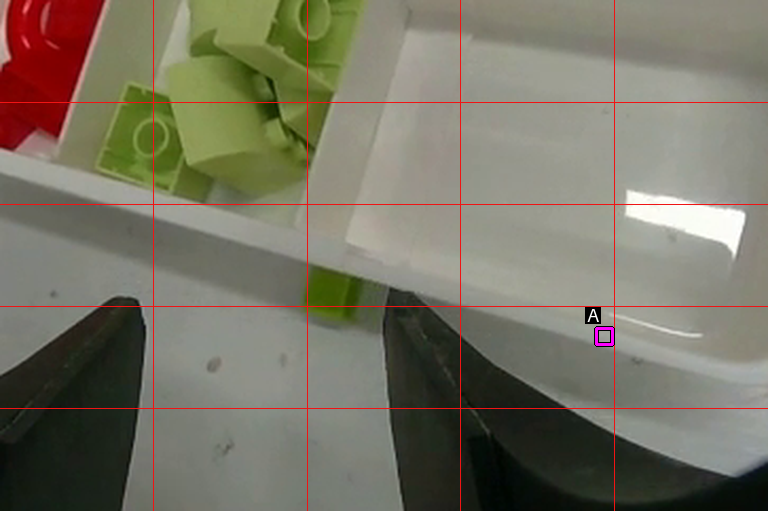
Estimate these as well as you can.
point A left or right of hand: right
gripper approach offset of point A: 1.0 centimeters
